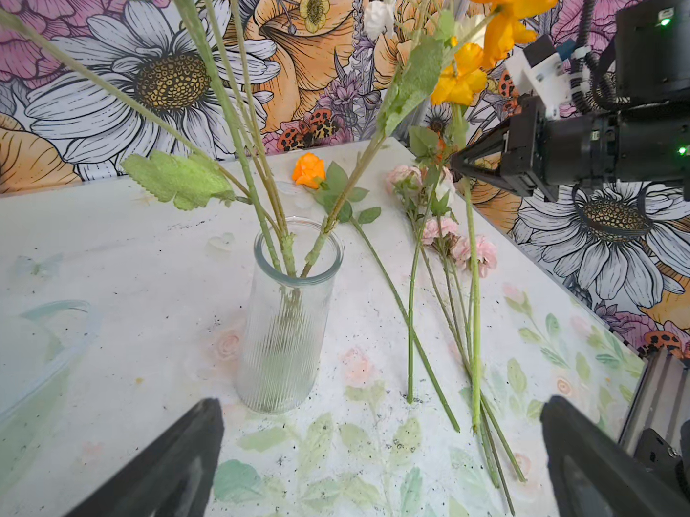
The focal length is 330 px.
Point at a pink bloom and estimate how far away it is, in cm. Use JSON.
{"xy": [449, 226], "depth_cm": 60.2}
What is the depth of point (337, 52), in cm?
64.8
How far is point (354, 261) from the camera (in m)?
0.534
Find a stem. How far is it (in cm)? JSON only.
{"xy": [354, 222], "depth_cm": 59.0}
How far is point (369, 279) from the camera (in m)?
0.518
